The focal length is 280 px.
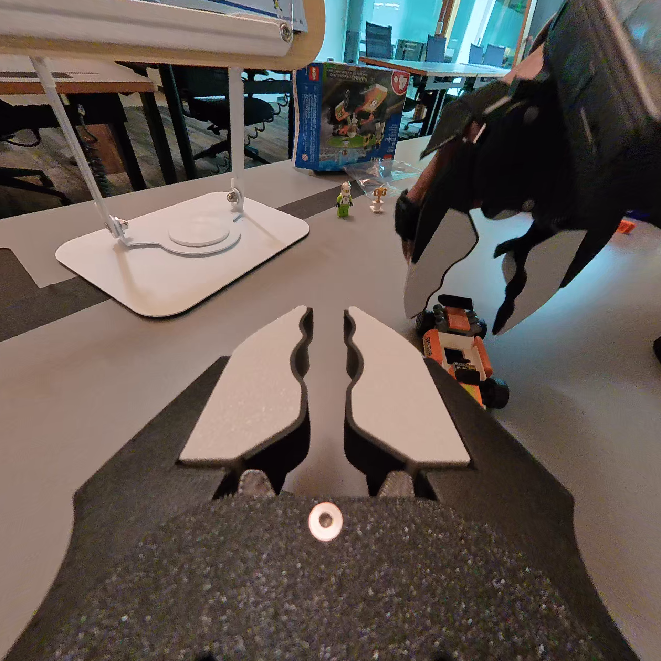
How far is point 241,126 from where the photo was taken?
287 millimetres

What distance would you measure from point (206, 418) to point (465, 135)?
0.180m

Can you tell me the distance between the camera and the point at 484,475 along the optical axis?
6.1cm

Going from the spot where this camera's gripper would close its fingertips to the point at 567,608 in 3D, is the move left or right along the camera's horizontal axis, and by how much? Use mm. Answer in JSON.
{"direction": "right", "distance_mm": 38}

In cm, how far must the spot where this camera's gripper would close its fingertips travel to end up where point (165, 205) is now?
34.2

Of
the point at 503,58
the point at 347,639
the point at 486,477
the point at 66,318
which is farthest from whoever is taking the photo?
the point at 503,58

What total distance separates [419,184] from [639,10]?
104 millimetres

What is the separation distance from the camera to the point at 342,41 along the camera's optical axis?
4.918 meters

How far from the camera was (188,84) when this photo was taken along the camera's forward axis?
127.0cm

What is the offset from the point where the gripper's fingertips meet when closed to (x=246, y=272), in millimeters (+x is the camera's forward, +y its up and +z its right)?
(134, 49, -83)

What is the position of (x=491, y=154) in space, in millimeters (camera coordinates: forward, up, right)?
(141, 89, 82)

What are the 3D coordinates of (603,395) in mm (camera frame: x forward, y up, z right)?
(223, -52, 219)

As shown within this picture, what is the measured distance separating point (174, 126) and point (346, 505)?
158.1cm

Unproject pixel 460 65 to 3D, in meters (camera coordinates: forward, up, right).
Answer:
(3.441, 3.283, 1.613)

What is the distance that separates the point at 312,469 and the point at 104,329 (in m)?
0.192

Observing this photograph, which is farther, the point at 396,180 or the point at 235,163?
the point at 396,180

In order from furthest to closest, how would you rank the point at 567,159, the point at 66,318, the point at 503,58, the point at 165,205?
1. the point at 503,58
2. the point at 165,205
3. the point at 66,318
4. the point at 567,159

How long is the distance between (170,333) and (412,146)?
2.691ft

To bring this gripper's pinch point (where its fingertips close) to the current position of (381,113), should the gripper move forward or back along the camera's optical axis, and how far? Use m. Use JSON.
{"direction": "forward", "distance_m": 0.330}

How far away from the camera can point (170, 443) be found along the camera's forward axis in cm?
6.5

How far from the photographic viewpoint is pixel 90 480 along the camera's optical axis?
13.7 cm

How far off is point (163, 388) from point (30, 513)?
80 millimetres

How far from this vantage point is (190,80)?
4.149 ft

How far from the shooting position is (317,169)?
1.602ft

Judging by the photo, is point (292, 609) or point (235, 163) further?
point (235, 163)

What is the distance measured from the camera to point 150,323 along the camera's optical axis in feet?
0.737

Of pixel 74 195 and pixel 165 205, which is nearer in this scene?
pixel 165 205
